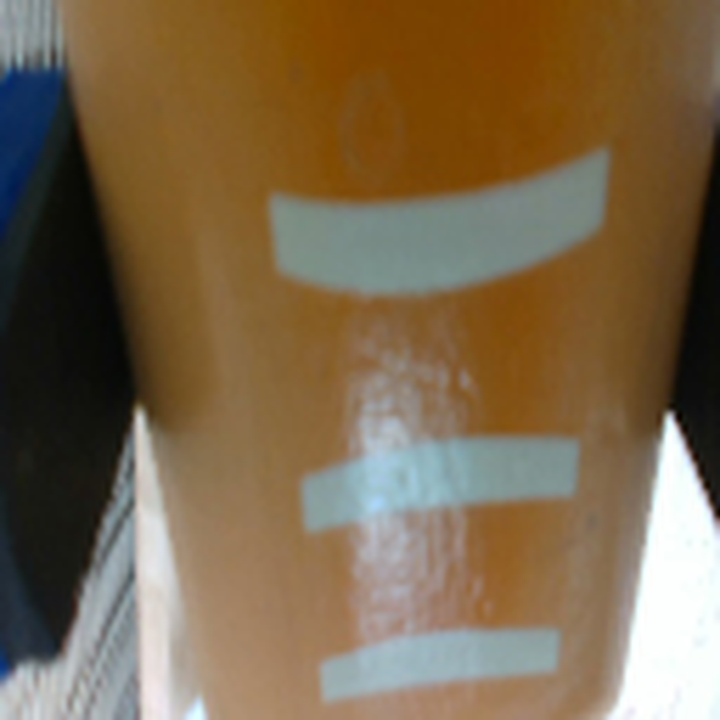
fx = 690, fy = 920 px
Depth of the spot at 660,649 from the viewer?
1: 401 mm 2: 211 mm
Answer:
1
